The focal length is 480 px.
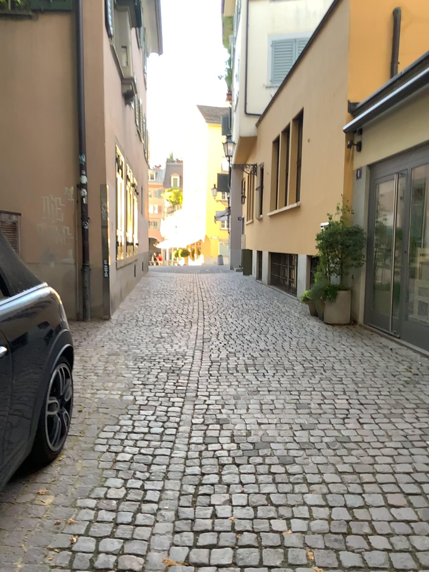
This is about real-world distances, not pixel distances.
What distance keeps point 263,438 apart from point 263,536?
1.01 meters

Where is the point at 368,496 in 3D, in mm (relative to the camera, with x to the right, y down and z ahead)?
(773, 1078, 2369)

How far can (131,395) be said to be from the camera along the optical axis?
12.9 feet

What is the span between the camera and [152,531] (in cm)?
213

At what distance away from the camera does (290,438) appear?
10.1ft

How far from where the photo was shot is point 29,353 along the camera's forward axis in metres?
2.22

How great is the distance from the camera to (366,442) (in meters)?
2.98

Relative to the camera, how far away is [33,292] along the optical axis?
2.35 m

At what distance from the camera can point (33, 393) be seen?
223 cm

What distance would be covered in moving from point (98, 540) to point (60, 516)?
0.27 meters

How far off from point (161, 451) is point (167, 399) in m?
0.95

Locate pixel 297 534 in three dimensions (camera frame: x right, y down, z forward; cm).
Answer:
(37, 113, 211)

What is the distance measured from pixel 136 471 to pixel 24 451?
2.45 feet

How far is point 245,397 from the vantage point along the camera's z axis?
3.92 meters

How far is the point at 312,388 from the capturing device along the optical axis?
13.4 ft

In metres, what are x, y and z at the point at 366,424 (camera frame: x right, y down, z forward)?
(1.05, 1.00, 3.27)
